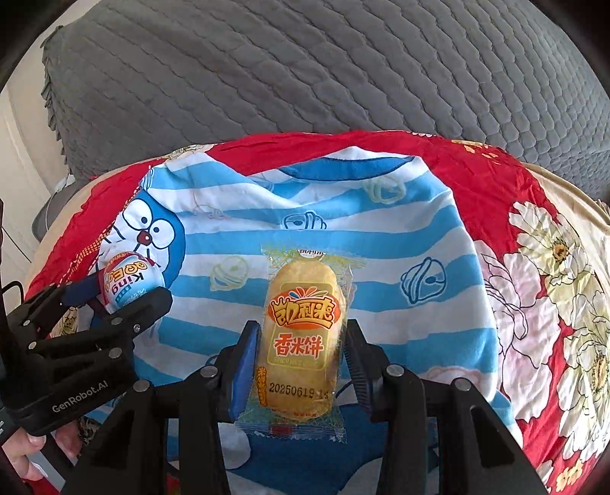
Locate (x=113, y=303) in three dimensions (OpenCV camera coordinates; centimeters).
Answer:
(-12.4, 2.5, 11.4)

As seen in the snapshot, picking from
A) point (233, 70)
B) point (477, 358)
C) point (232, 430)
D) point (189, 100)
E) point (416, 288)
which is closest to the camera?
point (477, 358)

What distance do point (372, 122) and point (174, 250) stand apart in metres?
0.374

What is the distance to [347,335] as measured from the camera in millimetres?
103

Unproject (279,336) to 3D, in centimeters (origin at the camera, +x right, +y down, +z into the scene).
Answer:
(-1.1, 3.2, 10.3)

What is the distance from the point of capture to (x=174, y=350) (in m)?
0.140

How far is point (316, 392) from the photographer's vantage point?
89 millimetres

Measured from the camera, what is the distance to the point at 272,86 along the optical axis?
12.23 inches

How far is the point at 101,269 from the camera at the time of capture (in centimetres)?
13.1

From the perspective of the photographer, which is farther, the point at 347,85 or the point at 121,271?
the point at 347,85

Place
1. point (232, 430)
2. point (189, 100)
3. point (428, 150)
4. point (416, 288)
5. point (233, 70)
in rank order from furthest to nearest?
point (189, 100)
point (233, 70)
point (428, 150)
point (416, 288)
point (232, 430)

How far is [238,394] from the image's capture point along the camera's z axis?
0.234 ft

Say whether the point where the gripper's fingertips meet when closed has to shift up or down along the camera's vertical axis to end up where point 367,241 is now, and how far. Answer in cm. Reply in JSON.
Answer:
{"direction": "up", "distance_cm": 5.5}

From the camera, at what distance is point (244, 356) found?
0.085m

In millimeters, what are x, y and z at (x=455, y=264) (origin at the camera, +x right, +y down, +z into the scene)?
(88, -1, 116)

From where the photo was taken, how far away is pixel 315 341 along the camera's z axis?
3.84 inches

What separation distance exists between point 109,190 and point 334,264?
406mm

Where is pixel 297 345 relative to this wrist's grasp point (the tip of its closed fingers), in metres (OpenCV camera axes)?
(-0.004, -0.002, -0.031)

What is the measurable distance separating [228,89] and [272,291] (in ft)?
1.310

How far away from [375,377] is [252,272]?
12.7cm

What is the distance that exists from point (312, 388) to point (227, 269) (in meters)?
0.124

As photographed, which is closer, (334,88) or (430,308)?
(430,308)

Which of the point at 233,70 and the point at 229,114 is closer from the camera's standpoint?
the point at 233,70

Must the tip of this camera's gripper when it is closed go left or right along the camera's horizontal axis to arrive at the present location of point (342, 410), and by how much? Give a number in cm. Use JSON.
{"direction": "right", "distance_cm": 2.1}

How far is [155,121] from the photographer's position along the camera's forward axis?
1.119 feet

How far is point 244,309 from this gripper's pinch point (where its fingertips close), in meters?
0.052

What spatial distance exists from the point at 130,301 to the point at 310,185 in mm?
152
